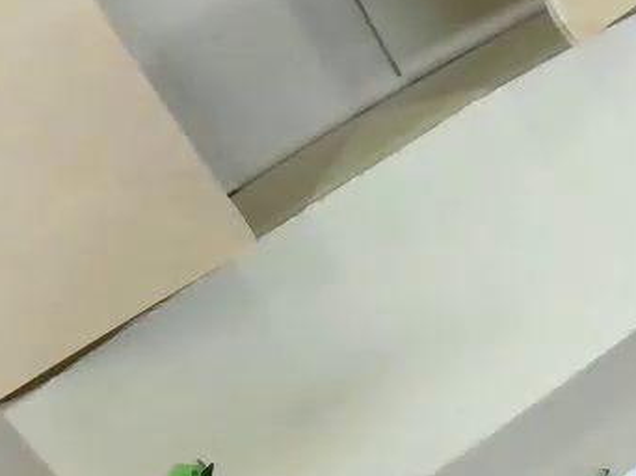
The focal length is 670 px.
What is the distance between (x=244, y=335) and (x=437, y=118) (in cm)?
10.6

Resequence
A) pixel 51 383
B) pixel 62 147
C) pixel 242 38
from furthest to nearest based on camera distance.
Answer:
1. pixel 242 38
2. pixel 51 383
3. pixel 62 147

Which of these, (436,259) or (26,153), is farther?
(436,259)

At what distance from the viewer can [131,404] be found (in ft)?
0.77

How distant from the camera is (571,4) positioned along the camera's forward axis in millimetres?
200

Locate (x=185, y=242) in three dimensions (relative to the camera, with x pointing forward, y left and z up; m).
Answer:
(0.201, 0.040, -0.001)

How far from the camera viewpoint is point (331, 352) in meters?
0.24

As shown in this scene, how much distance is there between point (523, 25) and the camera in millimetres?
341

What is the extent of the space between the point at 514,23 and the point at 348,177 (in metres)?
0.17

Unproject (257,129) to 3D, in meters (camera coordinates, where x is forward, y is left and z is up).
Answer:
(0.329, 0.030, 0.054)

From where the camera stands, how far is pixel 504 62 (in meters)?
0.27

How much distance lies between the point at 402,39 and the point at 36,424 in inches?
9.70

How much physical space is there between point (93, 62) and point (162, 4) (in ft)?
0.46

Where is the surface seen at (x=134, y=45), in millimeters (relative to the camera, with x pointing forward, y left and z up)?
(308, 87, 93)

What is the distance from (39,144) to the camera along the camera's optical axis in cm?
19.2

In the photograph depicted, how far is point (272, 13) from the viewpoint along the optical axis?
0.32 metres

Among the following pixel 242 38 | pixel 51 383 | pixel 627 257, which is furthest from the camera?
pixel 242 38

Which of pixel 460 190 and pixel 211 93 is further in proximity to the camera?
pixel 211 93

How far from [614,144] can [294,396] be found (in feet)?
0.53

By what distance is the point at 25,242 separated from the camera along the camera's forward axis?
8.00 inches

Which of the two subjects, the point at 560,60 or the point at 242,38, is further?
the point at 242,38

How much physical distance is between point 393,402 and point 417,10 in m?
0.20

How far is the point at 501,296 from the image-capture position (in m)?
0.25
